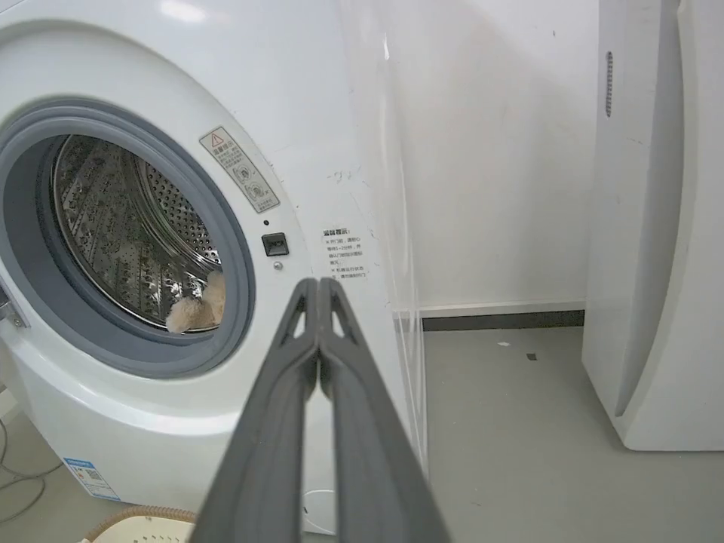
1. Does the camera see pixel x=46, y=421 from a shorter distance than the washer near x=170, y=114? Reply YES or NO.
NO
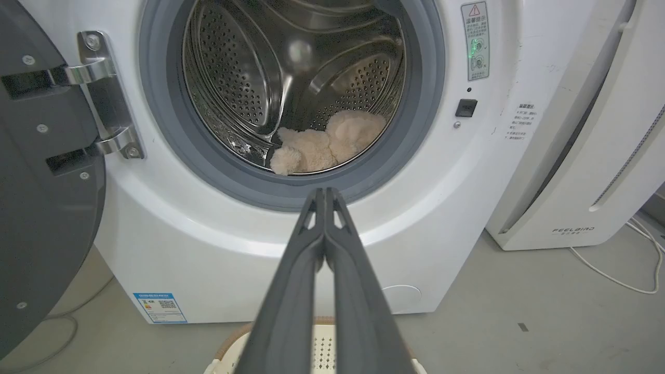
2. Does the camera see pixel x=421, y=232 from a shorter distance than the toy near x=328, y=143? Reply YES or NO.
YES
